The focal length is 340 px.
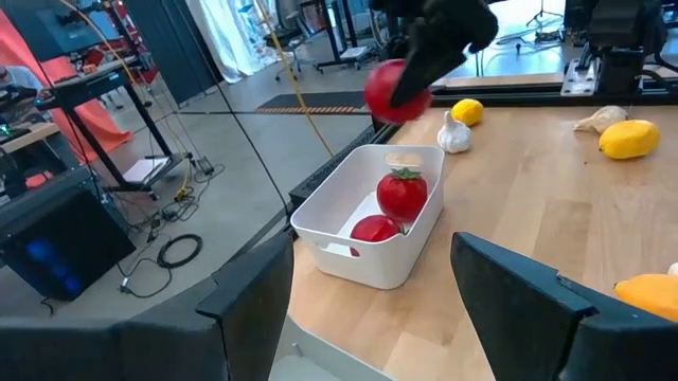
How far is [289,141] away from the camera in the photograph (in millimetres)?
3205

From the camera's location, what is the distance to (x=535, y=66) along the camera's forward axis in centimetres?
313.6

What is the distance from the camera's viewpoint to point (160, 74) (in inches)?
180.90

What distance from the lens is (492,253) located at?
87mm

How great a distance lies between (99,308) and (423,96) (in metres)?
2.273

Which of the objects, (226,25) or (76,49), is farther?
(226,25)

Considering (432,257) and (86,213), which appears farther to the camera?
(86,213)

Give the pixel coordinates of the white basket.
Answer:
(328, 227)

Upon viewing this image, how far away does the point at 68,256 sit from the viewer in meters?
2.026

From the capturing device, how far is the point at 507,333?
0.077m

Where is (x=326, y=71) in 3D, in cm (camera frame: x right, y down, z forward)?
(-21.2, -173.3, 485.0)

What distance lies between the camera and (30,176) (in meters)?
2.272

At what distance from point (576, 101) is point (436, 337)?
21.04 inches

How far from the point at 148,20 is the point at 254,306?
540.9 centimetres

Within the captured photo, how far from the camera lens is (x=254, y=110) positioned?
4266 millimetres

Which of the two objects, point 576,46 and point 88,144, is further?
point 576,46

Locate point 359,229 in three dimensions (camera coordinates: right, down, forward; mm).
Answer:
(20, 40, 388)

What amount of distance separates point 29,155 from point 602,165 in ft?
9.847
